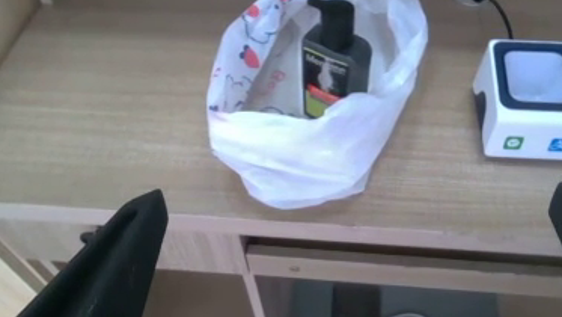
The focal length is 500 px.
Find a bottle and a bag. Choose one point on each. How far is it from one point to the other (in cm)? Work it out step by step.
Bottle: at (335, 50), depth ≈ 46.1 cm
Bag: at (302, 157), depth ≈ 43.4 cm
Gap across the image ≈ 10.7 cm
Depth gap = 46.1 − 43.4 = 2.7 cm
Total distance = √(gap across the image² + depth gap²) = √(10.7² + 2.7²) = 11.0 cm
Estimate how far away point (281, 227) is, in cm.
47.9
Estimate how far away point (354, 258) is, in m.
0.557
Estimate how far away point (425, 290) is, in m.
1.213
